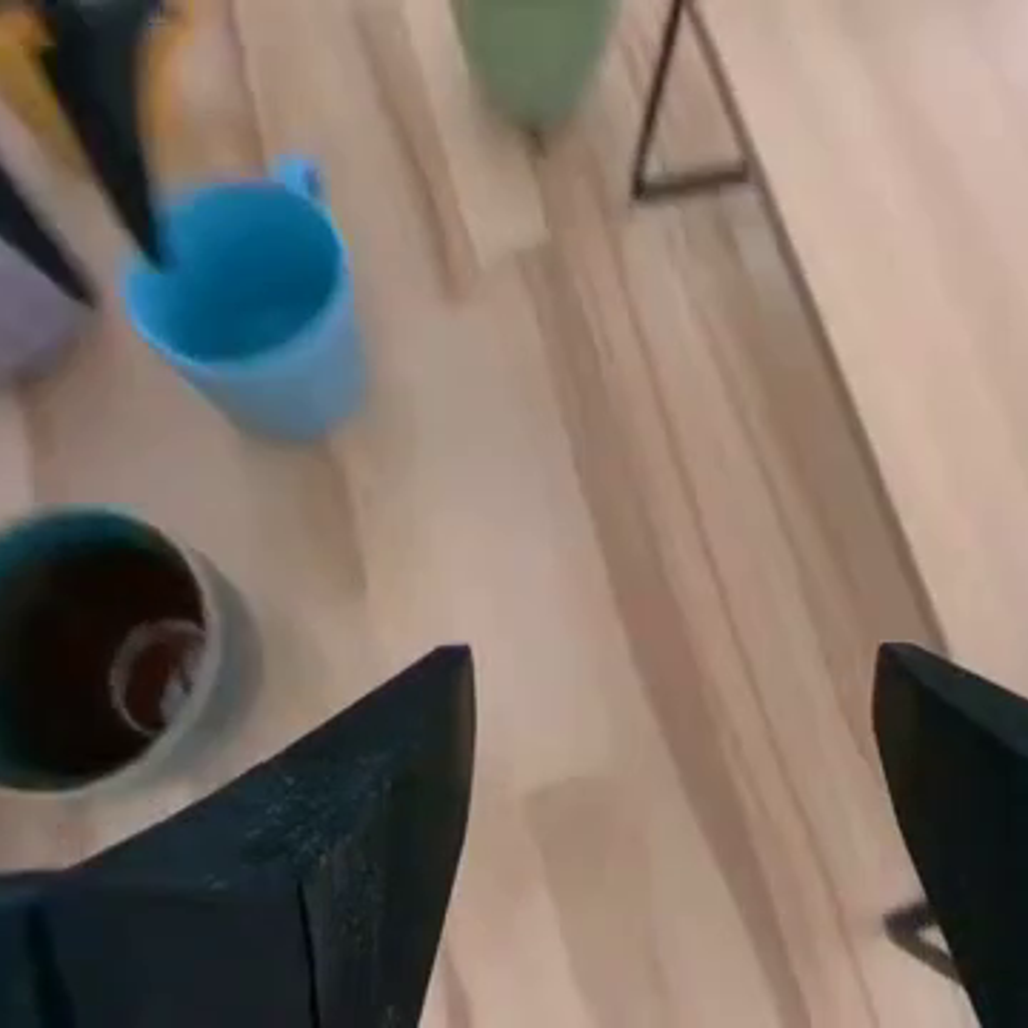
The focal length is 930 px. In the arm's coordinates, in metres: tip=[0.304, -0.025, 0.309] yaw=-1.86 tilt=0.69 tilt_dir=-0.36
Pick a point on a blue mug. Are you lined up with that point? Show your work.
Blue mug: at (249, 301)
Going straight down, the gripper lands at: (580, 793)
Error right in the picture ≈ -0.157 m
Error up in the picture ≈ 0.213 m
Picture right, in the arm's axes = (cos(yaw), sin(yaw)) = (cos(-1.86), sin(-1.86)) = (-0.285, -0.958)
Picture up, in the arm's axes = (-sin(yaw), cos(yaw)) = (0.958, -0.285)
Move = error right × picture right + error up × picture up = -0.157 × (-0.285, -0.958) + 0.213 × (0.958, -0.285) = (0.249, 0.090) m
Goal = tip + move = (0.304, -0.025) + (0.249, 0.090) = (0.553, 0.065) m
Distance to move = √(0.249² + 0.090²) = 0.265 m
Lined up (within 0.02 m)? 0.265 ≥ 0.02, so no
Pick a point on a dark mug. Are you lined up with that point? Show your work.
Dark mug: at (64, 652)
Going straight down, the gripper lands at: (580, 793)
Error right in the picture ≈ -0.212 m
Error up in the picture ≈ 0.050 m
Picture right, in the arm's axes = (cos(yaw), sin(yaw)) = (cos(-1.86), sin(-1.86)) = (-0.285, -0.958)
Picture up, in the arm's axes = (-sin(yaw), cos(yaw)) = (0.958, -0.285)
Move = error right × picture right + error up × picture up = -0.212 × (-0.285, -0.958) + 0.050 × (0.958, -0.285) = (0.108, 0.189) m
Goal = tip + move = (0.304, -0.025) + (0.108, 0.189) = (0.412, 0.164) m
Distance to move = √(0.108² + 0.189²) = 0.218 m
Lined up (within 0.02 m)? 0.218 ≥ 0.02, so no
